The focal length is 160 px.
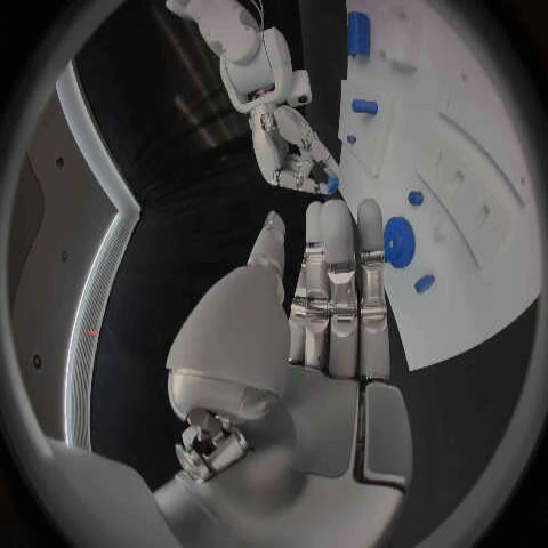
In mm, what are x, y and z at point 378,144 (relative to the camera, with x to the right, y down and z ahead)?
(151, -158, 172)

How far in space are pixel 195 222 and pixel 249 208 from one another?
0.412 m

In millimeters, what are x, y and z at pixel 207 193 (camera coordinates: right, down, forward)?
(-562, -535, 1112)

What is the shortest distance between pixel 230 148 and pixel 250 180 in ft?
0.899

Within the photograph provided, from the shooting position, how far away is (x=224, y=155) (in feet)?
3.425

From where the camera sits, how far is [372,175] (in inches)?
8.31

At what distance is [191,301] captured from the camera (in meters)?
0.747

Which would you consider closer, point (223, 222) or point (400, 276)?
point (400, 276)

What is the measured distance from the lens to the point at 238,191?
40.88 inches

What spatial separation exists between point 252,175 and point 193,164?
51.6 centimetres

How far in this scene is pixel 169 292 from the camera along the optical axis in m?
0.792

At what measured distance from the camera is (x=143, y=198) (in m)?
1.144

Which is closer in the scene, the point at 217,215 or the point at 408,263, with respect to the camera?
the point at 408,263

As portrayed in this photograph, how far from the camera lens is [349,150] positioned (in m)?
0.254

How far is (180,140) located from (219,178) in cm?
41.3

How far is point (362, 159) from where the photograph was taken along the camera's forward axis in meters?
0.222

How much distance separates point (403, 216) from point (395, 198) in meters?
0.025

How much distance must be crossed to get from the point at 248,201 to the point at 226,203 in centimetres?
16.7

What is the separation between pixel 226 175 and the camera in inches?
45.98

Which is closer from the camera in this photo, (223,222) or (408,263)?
(408,263)

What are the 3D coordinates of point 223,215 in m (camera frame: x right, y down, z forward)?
(-0.358, -0.326, 0.967)
